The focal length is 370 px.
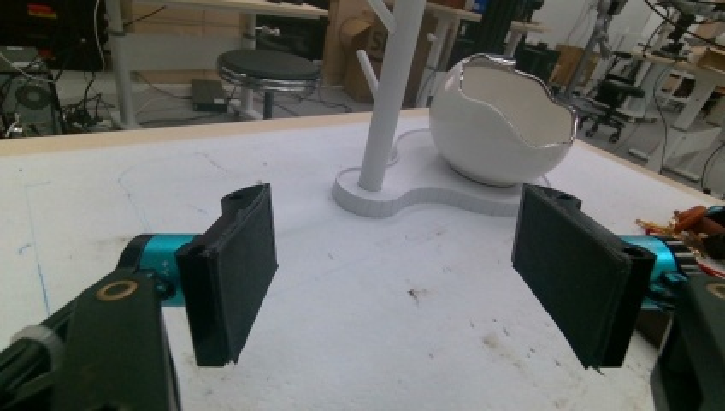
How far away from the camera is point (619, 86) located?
3178 mm

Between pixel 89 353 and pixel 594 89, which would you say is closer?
pixel 89 353

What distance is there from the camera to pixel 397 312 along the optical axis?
0.703 feet

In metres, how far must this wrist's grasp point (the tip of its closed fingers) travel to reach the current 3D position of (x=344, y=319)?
0.106

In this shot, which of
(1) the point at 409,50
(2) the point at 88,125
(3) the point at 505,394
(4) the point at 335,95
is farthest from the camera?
(4) the point at 335,95

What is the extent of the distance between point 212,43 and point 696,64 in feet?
9.120

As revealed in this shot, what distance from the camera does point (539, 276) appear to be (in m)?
0.097

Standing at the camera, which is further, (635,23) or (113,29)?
(635,23)

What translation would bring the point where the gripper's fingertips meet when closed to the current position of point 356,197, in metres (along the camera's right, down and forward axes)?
(-0.014, -0.014, 0.177)

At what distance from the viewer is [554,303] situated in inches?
3.56

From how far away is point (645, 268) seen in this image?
2.66 inches

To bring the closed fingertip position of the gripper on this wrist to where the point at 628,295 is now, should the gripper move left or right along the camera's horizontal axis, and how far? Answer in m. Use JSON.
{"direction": "right", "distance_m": 0.041}

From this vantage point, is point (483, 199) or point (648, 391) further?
point (483, 199)

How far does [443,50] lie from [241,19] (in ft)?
4.188

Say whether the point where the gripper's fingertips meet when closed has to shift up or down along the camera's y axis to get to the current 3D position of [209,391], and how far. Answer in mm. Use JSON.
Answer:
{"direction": "down", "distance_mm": 71}

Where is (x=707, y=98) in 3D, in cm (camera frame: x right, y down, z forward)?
(218.7, -68.0, 234.3)

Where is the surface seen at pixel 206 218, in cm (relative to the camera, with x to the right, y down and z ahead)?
(-10.7, 0.9, 25.3)

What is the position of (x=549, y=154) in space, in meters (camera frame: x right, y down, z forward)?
(0.158, -0.043, 0.312)

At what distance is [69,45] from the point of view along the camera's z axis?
6.645 feet

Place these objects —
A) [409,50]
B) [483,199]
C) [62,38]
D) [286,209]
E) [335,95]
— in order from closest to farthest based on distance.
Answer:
[409,50] → [286,209] → [483,199] → [62,38] → [335,95]

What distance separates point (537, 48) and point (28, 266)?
3889mm

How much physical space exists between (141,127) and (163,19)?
601mm

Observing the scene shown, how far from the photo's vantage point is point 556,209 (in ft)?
0.293

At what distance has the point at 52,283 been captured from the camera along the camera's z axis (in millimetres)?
186

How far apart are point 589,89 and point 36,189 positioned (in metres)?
4.288

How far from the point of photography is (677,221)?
363 mm

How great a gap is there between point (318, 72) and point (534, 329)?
1.089 meters
